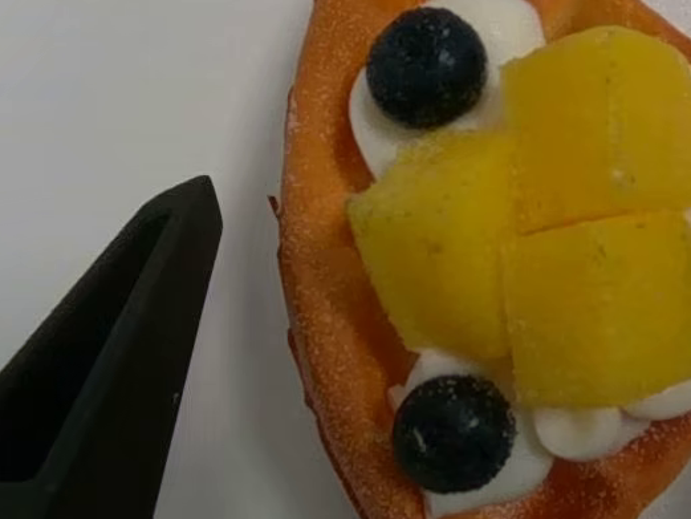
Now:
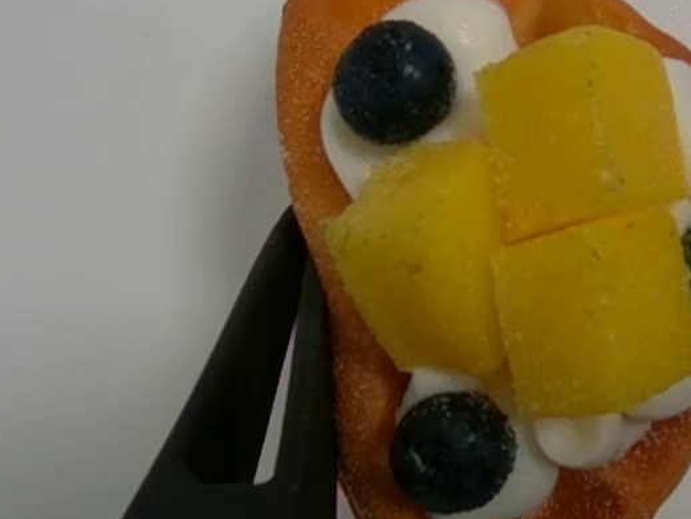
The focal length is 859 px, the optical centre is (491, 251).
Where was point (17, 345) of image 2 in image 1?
out of view
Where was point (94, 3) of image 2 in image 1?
out of view
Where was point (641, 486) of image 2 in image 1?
on the gripper
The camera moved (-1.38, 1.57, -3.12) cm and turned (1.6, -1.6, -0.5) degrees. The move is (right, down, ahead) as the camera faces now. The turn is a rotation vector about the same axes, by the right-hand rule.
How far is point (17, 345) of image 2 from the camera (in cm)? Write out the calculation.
Match in image 1: out of view, so can't triangulate
Estimated depth: about 15.5 cm
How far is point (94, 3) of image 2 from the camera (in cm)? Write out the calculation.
Match in image 1: out of view, so can't triangulate
Estimated depth: about 16.5 cm
